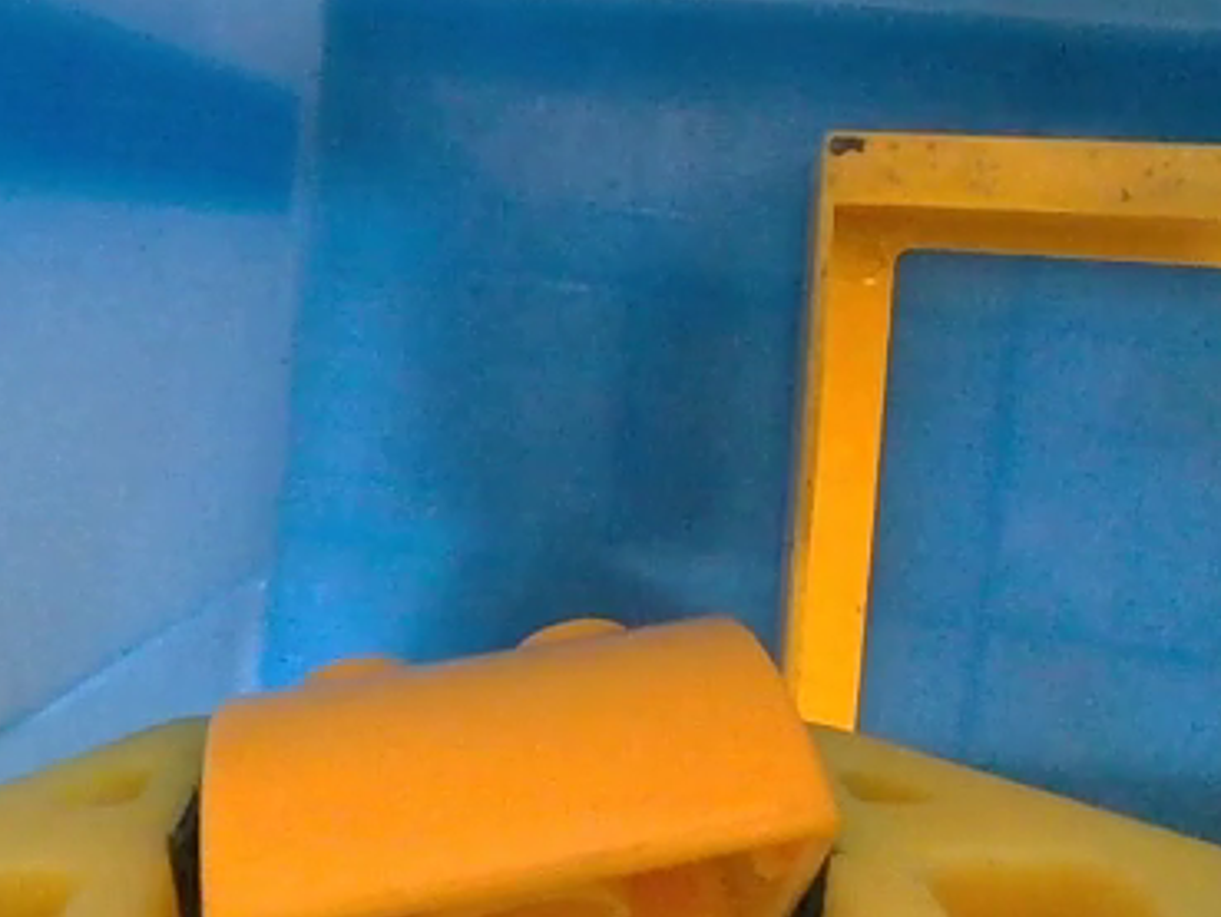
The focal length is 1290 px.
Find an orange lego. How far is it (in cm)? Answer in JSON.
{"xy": [511, 872], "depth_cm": 6.5}
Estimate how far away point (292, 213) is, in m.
0.15
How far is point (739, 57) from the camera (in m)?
0.15
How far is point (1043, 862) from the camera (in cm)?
7.0
